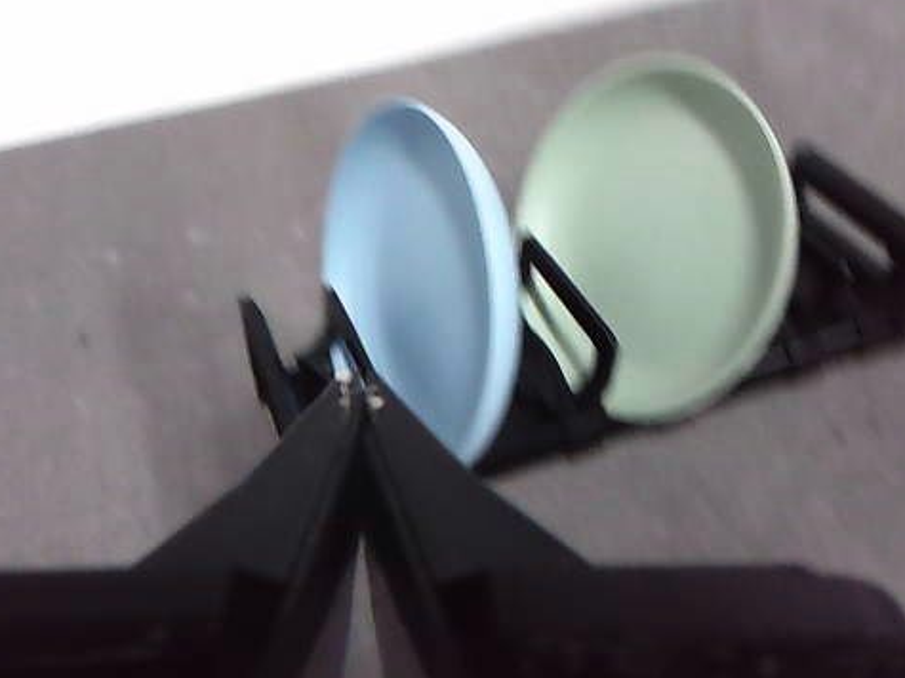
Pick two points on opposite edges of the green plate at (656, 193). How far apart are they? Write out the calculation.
Actual size: about 19.9 cm
Edge pixels: (596, 76), (741, 376)
Size in the image = sqrt((741 - 596)^2 + (376 - 76)^2) = 333 px
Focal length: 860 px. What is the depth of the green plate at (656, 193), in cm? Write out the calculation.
Depth = focal length * actual size / size in the image = 860 * 19.9 / 333 = 51.4 cm
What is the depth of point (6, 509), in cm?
48.3
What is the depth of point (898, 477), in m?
0.47
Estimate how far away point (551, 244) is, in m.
0.56
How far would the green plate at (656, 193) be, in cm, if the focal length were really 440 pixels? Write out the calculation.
Depth = focal length * actual size / size in the image = 440 * 19.9 / 333 = 26.3 cm
